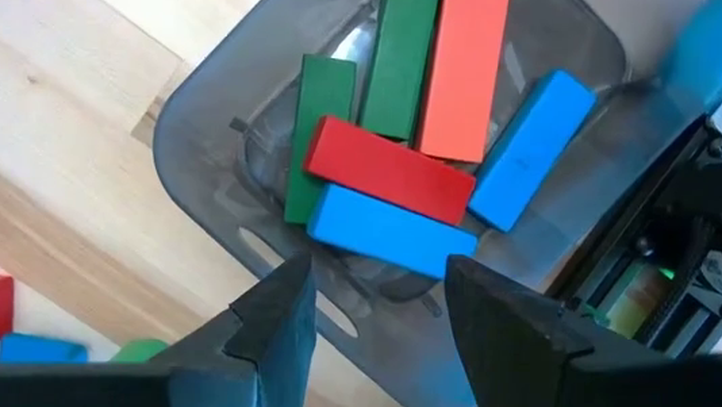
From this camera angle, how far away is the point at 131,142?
0.664 feet

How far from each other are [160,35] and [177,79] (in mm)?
21

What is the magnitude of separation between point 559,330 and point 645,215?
0.588 feet

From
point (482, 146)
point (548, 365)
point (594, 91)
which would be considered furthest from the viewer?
point (594, 91)

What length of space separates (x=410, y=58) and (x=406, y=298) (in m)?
0.12

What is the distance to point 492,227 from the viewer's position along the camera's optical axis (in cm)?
22.4

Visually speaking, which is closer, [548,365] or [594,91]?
[548,365]

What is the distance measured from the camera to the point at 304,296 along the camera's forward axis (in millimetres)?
90

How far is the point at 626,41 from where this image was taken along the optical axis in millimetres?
221

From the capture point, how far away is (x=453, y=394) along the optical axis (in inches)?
5.98

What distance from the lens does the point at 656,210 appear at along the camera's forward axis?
0.671 ft

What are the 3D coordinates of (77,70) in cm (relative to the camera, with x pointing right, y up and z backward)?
(-13.3, 6.2, -19.7)

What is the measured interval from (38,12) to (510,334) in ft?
0.78

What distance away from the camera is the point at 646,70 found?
222mm

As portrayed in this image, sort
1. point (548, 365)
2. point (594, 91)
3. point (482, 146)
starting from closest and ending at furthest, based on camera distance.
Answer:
point (548, 365), point (482, 146), point (594, 91)

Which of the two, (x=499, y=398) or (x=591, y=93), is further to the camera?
(x=591, y=93)

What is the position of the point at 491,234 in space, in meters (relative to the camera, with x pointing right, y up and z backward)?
(0.065, -0.016, -0.224)

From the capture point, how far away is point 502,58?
8.51 inches

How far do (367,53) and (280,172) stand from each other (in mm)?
71

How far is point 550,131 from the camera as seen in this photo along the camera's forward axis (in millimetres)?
203

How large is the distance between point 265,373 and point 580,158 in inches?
8.19

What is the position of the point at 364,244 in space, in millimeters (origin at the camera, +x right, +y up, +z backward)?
(1, -17, -189)

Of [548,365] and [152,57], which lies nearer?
[548,365]
